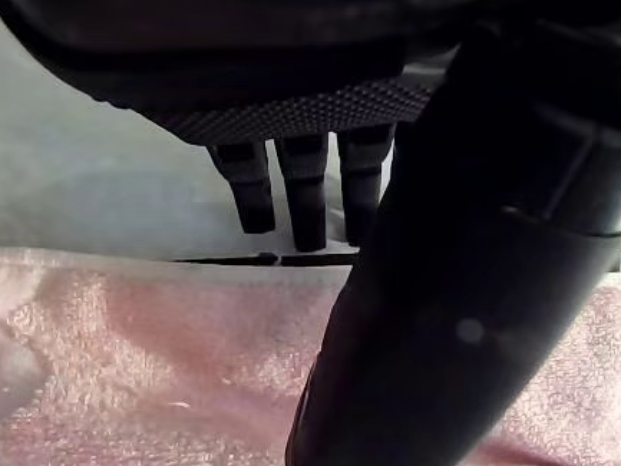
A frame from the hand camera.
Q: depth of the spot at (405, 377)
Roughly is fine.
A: 56 mm
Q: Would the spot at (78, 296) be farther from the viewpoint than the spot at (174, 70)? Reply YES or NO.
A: YES
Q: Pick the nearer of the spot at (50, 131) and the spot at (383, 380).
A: The spot at (383, 380)
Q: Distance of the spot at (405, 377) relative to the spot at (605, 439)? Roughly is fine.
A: 123 mm
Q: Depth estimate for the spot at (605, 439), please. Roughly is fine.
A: 131 mm
